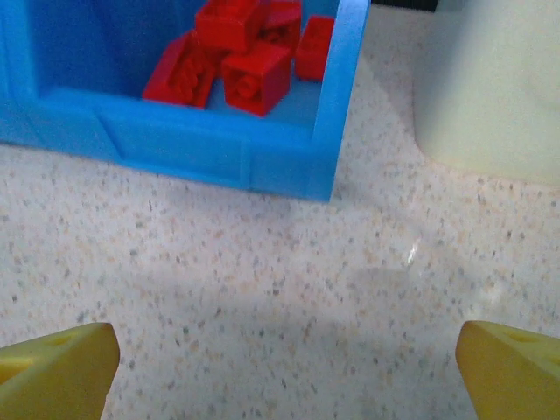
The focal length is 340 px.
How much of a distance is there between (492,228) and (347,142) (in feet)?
0.33

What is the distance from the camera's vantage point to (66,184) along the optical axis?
199mm

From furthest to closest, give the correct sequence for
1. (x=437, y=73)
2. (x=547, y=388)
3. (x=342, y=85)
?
(x=437, y=73) → (x=342, y=85) → (x=547, y=388)

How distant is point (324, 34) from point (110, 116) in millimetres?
183

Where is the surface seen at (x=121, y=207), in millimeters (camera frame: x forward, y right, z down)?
(189, -89, -3)

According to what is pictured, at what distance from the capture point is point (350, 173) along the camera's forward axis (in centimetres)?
20.9

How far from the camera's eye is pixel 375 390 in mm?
136

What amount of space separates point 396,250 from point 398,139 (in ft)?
0.29

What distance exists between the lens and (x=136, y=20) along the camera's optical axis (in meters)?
0.21

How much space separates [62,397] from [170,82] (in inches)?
6.99

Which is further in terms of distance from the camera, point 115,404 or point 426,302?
point 426,302

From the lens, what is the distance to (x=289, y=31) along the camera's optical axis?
0.869 feet

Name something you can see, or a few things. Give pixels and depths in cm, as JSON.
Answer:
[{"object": "holder", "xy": [490, 78], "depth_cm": 16.5}]

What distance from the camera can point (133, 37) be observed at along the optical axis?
21.2cm

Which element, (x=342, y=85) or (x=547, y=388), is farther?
(x=342, y=85)

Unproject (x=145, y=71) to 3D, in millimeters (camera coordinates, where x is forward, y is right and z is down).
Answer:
(231, -92, -97)

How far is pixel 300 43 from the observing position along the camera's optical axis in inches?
10.09

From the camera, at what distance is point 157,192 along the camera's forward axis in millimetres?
197
